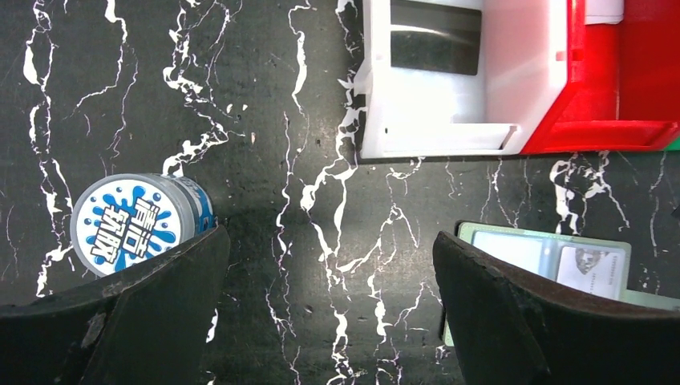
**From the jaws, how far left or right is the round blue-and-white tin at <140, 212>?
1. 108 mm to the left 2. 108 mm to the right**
1

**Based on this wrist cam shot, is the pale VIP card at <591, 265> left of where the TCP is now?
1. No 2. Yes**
1

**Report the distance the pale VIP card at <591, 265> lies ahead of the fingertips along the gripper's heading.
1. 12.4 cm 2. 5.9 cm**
2

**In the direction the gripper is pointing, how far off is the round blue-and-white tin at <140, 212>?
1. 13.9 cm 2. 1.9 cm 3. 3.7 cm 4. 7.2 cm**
3

